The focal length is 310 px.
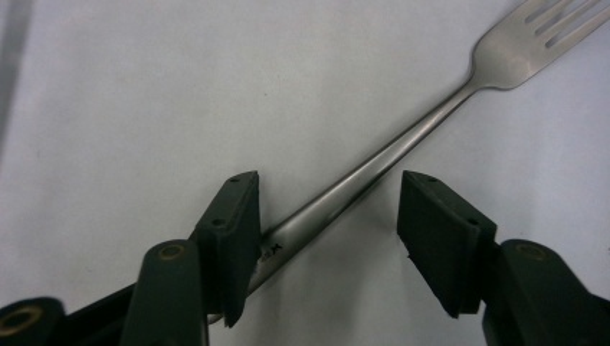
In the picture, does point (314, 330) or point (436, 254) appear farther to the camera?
point (314, 330)

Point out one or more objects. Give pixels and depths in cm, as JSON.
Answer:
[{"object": "fork", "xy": [403, 144], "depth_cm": 11.1}]

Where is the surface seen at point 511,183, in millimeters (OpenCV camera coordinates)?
(76, 4, 114)

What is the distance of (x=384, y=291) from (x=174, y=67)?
10.9cm

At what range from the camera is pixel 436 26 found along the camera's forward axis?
11.6 centimetres

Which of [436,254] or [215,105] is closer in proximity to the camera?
[436,254]

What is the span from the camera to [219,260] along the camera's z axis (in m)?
0.07

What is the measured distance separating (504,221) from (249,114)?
0.10 m

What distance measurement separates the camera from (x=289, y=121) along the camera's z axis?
0.11 metres

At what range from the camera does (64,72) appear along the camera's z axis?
0.354ft

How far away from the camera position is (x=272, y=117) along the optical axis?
11.1 centimetres

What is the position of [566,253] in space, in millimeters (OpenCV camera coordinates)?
(96, 29, 114)

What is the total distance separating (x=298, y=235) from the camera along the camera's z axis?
106mm

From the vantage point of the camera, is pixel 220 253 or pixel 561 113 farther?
pixel 561 113

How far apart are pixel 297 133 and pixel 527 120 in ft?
0.28

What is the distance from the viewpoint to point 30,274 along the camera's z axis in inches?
4.07

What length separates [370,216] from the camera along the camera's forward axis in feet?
0.36

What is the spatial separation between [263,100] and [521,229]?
4.12 inches
